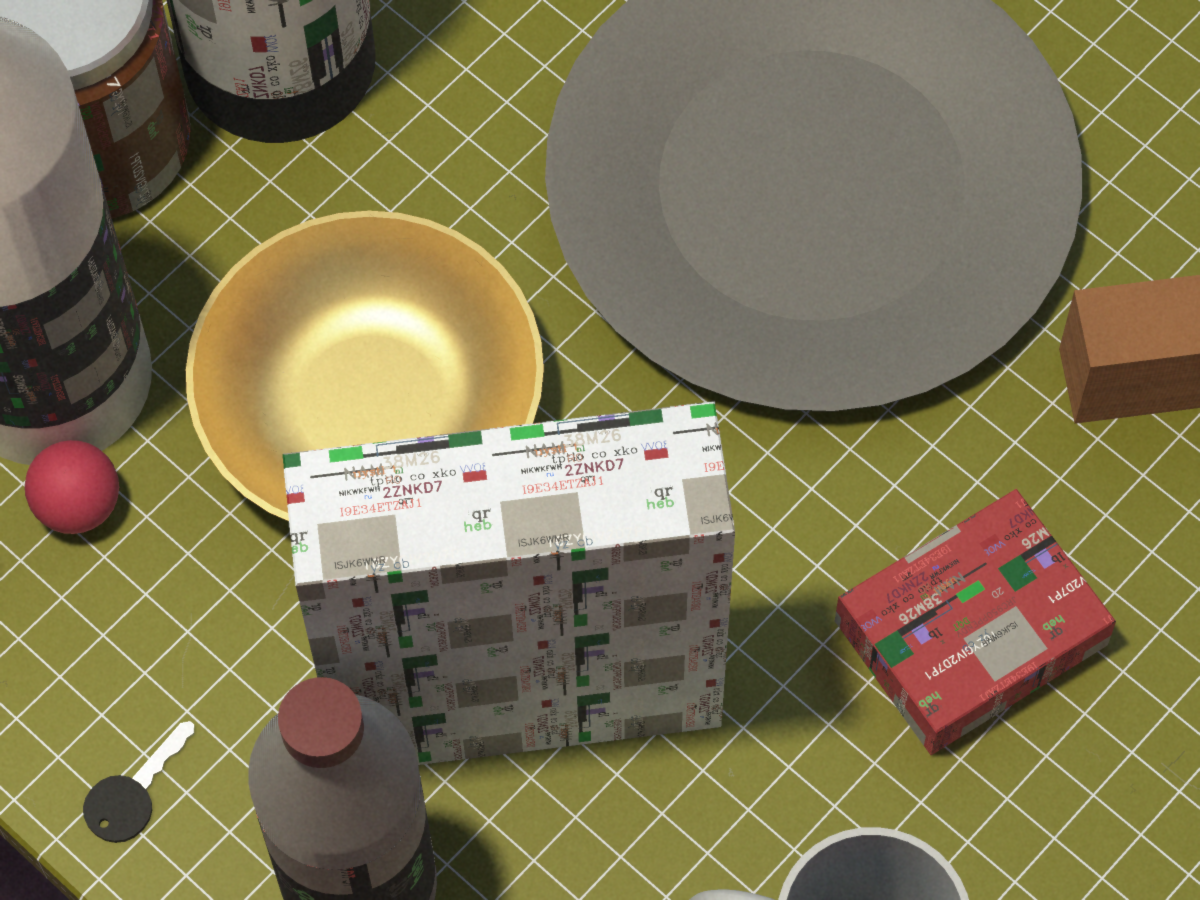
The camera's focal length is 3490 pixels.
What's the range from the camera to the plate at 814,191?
1.56 metres.

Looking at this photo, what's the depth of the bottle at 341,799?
1.28 metres.

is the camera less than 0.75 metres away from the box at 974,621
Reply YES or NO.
NO.

